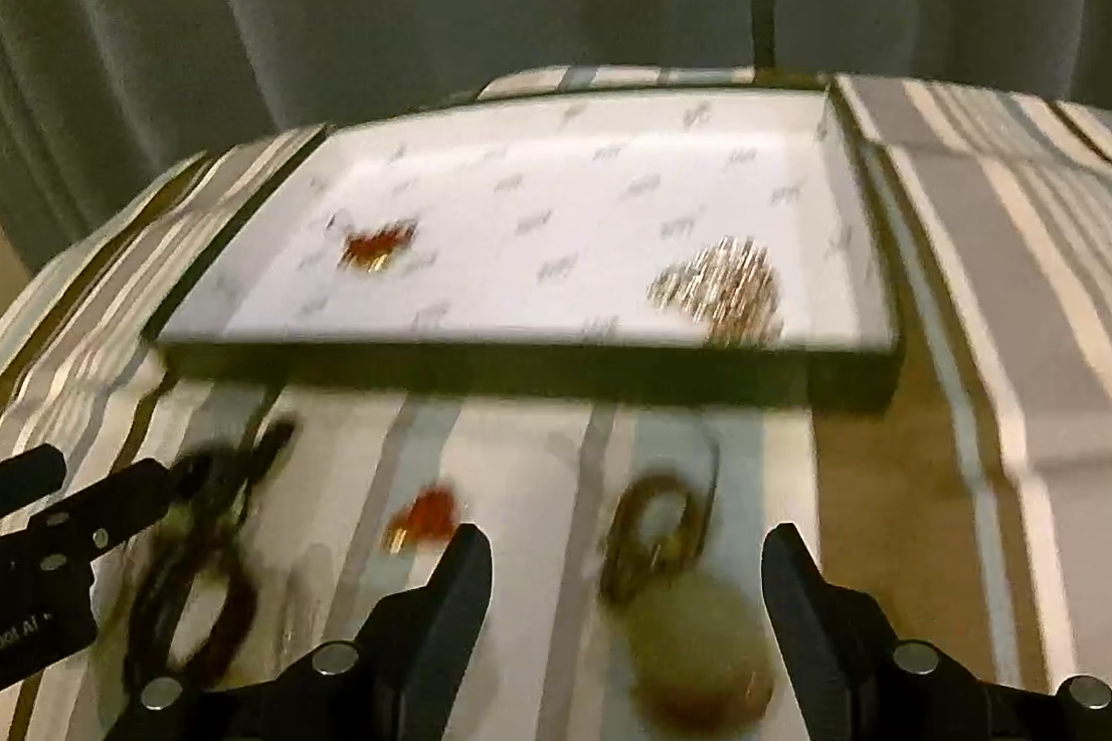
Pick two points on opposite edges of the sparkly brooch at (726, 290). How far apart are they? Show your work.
Actual span ≈ 5.3 cm
Edges: (648, 294), (778, 289)
Span in pixels = sqrt((778 - 648)^2 + (294 - 289)^2) = 130 px
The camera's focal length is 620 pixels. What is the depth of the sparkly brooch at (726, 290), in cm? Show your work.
Distance = focal length * actual span / span in pixels = 620 * 5.3 / 130 = 25.3 cm
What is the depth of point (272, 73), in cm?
66.4
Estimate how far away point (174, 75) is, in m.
0.631
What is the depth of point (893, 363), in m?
0.174
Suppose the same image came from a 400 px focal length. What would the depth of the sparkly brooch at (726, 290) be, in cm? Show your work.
Distance = focal length * actual span / span in pixels = 400 * 5.3 / 130 = 16.3 cm
